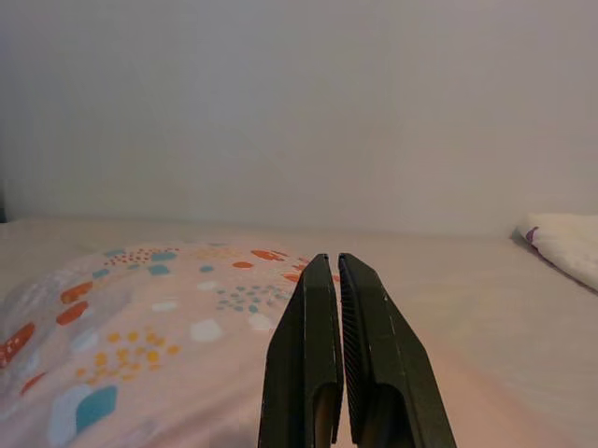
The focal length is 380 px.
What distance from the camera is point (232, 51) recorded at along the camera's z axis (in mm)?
818

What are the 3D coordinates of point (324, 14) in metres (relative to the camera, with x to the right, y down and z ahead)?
(0.054, -0.437, 0.809)

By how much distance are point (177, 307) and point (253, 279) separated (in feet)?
0.244

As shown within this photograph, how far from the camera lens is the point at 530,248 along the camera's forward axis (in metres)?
0.939

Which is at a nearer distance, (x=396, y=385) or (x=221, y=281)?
(x=396, y=385)

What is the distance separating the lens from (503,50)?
0.847m

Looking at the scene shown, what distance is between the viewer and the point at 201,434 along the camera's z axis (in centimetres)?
16.7

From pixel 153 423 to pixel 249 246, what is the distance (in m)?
0.286

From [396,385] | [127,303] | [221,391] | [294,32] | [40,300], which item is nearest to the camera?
[396,385]

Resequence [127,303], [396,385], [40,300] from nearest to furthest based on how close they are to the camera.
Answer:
[396,385]
[127,303]
[40,300]

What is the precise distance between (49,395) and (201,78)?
741 mm

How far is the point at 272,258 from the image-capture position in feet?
1.348

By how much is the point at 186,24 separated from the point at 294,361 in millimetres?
883

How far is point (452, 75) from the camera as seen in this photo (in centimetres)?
85.6

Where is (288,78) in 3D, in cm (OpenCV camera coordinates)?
(-2.5, -30.9, 83.9)

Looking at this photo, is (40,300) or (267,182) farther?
(267,182)

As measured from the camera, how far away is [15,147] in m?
0.841

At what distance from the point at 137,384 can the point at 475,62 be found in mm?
921

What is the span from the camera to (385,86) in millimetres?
856

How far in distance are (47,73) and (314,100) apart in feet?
1.896

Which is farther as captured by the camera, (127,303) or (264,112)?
(264,112)

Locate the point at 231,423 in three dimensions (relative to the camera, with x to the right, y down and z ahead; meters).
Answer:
(-0.031, 0.094, 0.175)

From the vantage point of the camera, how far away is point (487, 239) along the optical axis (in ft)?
3.241
